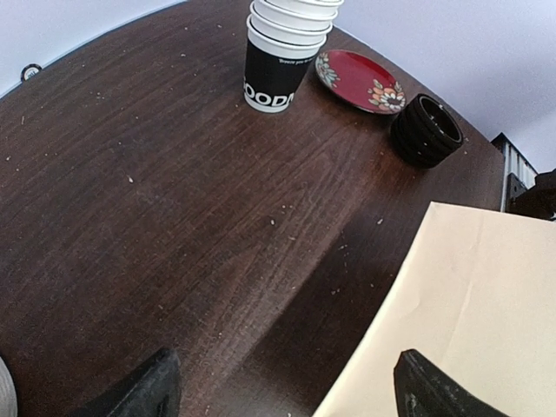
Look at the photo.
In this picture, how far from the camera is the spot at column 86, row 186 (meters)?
About 0.251 meters from the camera.
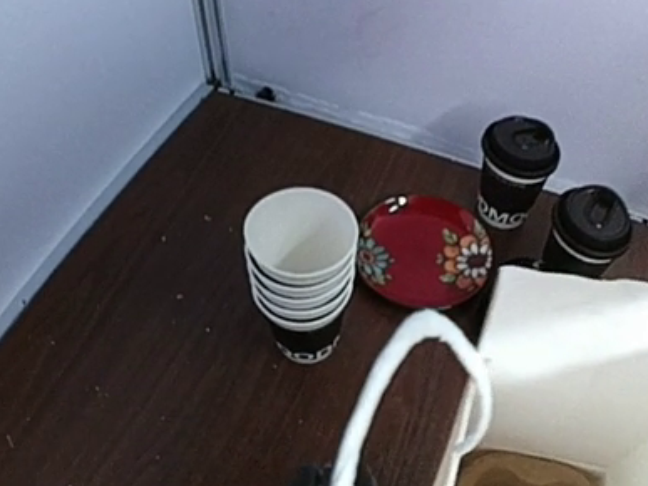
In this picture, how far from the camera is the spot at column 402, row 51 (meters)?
About 0.710 meters from the camera.
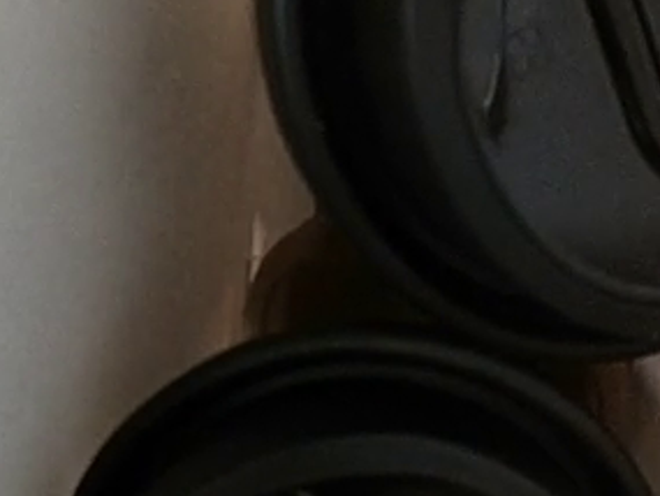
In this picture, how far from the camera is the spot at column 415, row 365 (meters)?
About 0.092 meters from the camera.
